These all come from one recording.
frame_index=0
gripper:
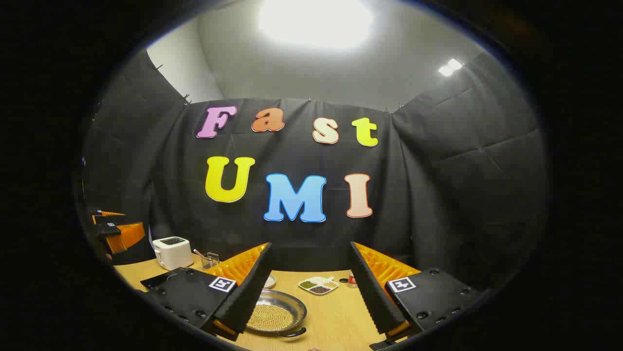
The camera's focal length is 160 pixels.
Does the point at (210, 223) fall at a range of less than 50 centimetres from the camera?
no
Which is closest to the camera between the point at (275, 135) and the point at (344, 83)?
the point at (275, 135)
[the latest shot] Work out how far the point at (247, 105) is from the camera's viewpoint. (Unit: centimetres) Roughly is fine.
105 centimetres
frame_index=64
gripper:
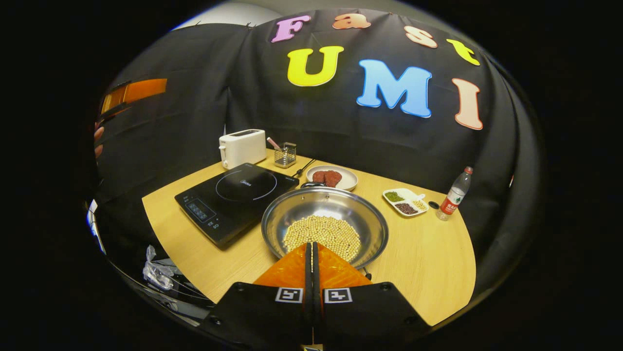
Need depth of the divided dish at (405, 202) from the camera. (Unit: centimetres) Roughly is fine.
50 centimetres
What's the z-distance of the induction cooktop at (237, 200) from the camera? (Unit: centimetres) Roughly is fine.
38 centimetres
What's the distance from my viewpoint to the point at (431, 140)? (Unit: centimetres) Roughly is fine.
55 centimetres
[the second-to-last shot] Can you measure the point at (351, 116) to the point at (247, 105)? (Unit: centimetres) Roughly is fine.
84 centimetres
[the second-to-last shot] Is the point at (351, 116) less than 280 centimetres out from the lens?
yes
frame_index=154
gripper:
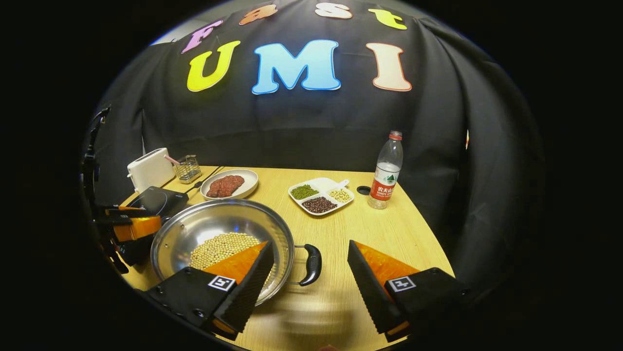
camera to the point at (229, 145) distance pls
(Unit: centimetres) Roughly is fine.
64 centimetres
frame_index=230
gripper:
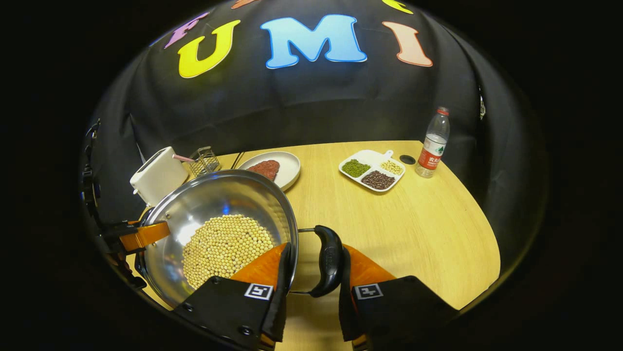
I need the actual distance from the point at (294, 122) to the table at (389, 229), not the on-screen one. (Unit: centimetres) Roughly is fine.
51 centimetres
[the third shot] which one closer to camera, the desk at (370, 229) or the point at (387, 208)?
the desk at (370, 229)
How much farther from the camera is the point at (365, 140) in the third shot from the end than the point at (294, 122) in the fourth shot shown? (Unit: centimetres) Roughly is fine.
16 centimetres
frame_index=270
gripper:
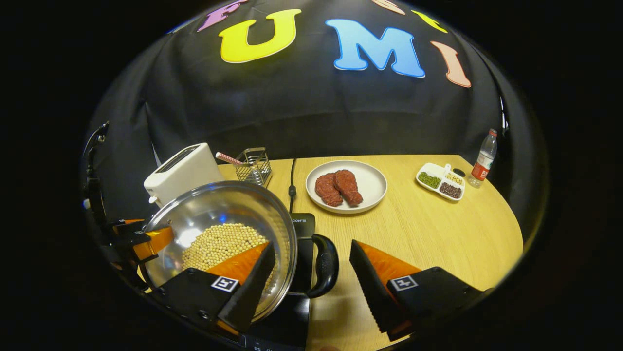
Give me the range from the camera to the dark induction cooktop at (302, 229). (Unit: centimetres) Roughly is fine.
25 centimetres
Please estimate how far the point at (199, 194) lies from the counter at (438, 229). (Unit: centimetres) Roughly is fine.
49 centimetres
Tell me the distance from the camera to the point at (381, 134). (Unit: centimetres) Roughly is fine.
53 centimetres
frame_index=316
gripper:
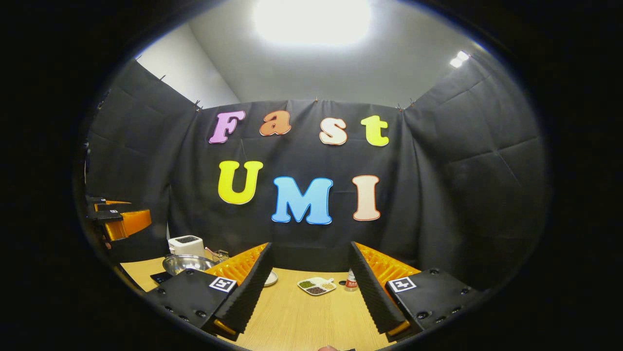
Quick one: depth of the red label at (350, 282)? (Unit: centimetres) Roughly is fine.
55 centimetres
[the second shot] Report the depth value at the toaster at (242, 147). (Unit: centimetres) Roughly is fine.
61 centimetres
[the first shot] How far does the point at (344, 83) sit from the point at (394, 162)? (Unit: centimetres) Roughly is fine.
167 centimetres
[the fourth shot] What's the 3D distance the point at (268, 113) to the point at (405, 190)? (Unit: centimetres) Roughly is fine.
54 centimetres
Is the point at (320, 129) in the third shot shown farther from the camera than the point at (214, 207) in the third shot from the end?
yes
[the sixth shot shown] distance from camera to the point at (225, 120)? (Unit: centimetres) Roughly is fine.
109 centimetres
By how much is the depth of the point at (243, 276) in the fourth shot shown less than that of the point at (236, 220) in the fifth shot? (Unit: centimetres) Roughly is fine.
16 centimetres
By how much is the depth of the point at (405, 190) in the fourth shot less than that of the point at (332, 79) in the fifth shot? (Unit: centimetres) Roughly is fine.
7 centimetres
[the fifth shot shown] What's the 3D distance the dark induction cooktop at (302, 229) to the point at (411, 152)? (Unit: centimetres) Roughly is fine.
57 centimetres
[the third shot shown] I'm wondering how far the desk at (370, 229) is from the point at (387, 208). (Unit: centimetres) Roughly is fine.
11 centimetres
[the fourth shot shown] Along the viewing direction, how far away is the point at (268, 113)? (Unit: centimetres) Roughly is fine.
53 centimetres
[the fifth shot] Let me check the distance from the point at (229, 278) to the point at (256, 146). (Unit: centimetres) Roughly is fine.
58 centimetres
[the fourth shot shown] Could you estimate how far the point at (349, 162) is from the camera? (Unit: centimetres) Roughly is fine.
45 centimetres
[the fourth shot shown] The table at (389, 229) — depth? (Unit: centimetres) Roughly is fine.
27 centimetres
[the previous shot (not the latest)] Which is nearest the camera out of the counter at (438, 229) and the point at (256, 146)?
the counter at (438, 229)
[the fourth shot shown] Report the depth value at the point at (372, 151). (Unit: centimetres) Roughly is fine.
47 centimetres
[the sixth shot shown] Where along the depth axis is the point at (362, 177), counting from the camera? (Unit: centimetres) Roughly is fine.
93 centimetres
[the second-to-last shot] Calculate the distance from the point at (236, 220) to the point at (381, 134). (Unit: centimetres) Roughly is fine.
55 centimetres
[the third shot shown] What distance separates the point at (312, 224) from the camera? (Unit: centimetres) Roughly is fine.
35 centimetres
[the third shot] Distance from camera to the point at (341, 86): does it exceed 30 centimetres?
yes
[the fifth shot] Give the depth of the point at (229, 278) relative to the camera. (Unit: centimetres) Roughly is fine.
7 centimetres
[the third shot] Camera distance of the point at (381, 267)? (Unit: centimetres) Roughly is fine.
9 centimetres
